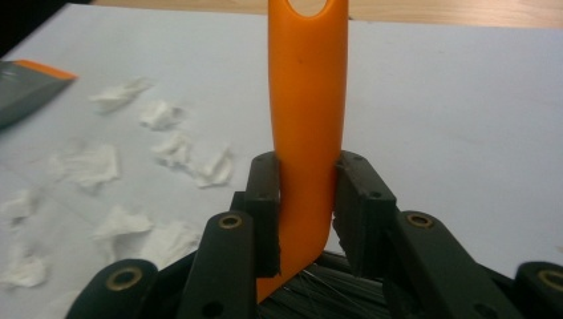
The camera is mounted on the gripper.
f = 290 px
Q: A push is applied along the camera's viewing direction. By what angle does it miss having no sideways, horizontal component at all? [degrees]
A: 36
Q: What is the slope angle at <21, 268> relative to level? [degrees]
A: 11
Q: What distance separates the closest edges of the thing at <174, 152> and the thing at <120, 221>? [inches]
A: 2.0
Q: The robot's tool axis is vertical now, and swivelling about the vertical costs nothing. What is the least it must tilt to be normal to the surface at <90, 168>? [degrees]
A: 4
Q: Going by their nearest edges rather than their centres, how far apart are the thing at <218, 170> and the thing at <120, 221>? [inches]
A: 1.8
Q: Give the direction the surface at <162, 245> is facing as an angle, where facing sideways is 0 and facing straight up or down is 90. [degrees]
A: 87
